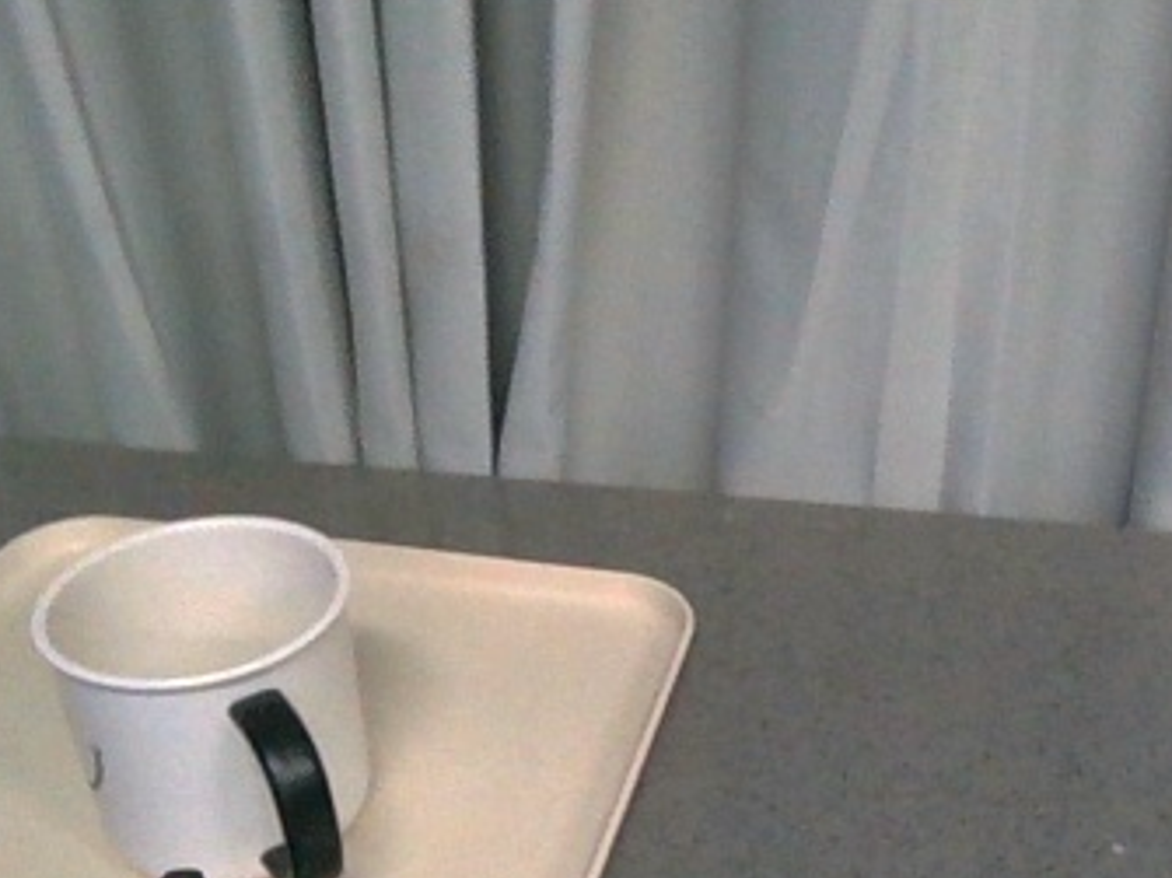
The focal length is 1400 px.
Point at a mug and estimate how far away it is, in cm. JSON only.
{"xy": [194, 641], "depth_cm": 45.7}
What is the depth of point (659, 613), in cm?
57.2
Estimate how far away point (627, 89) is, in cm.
57.1
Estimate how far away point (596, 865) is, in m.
0.441
